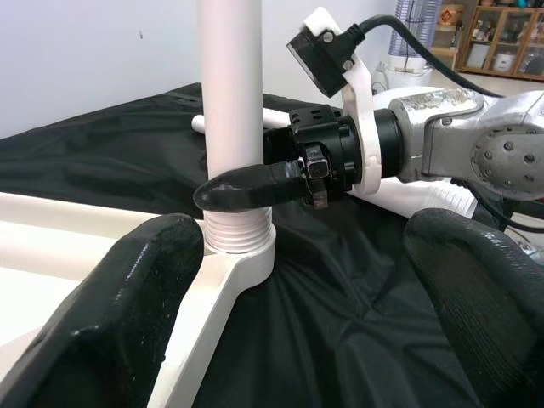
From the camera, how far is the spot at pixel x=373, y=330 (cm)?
around 25.6 cm

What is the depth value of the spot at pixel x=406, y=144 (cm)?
around 23.0 cm

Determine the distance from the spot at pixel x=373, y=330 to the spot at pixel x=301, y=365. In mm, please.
around 62 mm

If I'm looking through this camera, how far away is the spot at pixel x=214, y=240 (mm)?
around 255 mm

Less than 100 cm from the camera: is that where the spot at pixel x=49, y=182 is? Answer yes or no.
yes

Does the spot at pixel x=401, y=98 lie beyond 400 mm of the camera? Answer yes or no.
no

